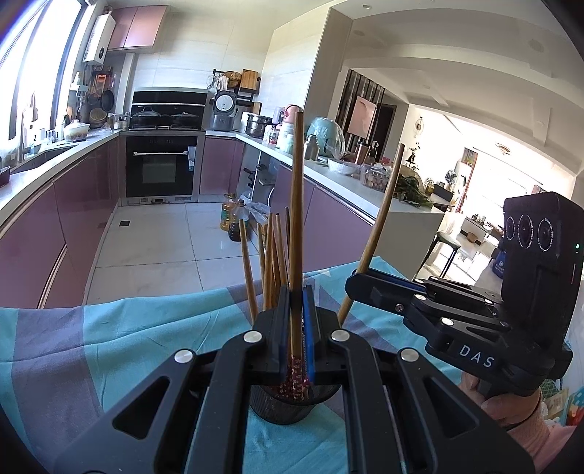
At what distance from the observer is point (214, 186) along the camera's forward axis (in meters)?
2.137

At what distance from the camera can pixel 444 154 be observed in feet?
12.611

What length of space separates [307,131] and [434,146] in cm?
366.4

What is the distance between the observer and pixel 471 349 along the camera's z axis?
7.6cm

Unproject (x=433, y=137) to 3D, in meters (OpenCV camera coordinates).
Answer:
(2.840, -2.005, 3.627)

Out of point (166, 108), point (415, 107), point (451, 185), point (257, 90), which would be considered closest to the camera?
point (166, 108)

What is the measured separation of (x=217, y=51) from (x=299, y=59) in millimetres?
1053

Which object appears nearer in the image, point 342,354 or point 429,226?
point 342,354

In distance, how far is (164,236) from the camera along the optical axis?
152.9 centimetres

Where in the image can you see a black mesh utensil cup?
(281, 408)

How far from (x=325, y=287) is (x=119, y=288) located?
1.245 meters

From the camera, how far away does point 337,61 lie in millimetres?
1373

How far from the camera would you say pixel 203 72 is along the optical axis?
1796mm

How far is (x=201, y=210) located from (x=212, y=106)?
1138 mm

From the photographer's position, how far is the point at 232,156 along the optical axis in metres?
2.047

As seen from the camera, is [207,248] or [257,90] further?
[257,90]

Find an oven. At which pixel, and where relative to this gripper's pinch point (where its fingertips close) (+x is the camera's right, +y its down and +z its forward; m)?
[161,171], offset (-1.255, -0.630, 1.650)

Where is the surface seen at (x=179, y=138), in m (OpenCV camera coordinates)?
(-1.052, -0.884, 1.707)

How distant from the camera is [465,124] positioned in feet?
9.587
